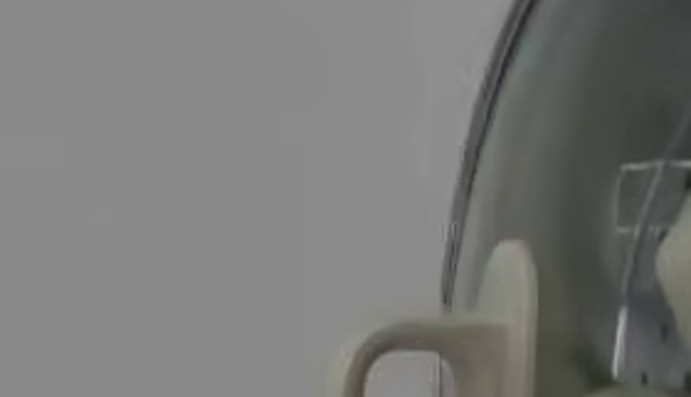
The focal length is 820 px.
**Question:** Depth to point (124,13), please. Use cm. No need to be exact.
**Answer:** 56 cm

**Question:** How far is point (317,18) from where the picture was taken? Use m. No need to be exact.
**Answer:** 0.58 m

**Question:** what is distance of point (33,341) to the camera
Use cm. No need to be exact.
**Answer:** 53 cm

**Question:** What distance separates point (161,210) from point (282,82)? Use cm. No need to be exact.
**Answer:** 12 cm

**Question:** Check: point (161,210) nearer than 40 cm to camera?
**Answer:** no

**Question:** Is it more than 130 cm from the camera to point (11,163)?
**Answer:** no

